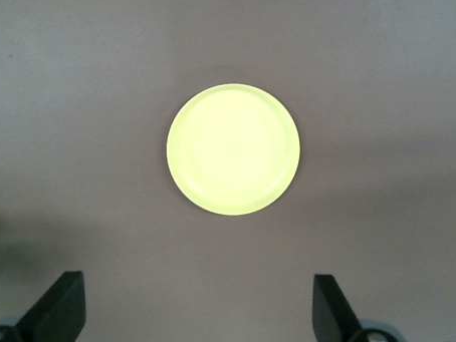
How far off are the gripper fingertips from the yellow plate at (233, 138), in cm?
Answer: 38.9 cm
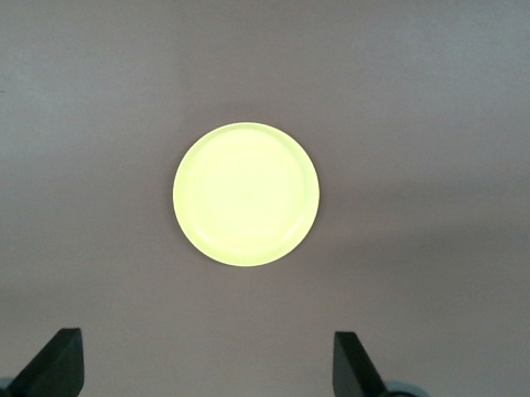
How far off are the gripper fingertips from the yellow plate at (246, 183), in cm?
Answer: 38.9 cm
